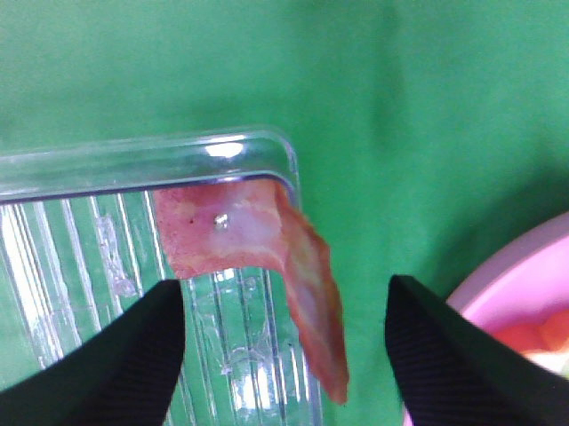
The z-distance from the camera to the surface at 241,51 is 0.166 m.
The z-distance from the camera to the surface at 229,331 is 0.201 m.
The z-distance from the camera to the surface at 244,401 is 0.211 m.
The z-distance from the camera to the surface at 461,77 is 0.169 m.
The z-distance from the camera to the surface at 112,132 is 0.174 m.
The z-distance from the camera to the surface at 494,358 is 0.078 m.
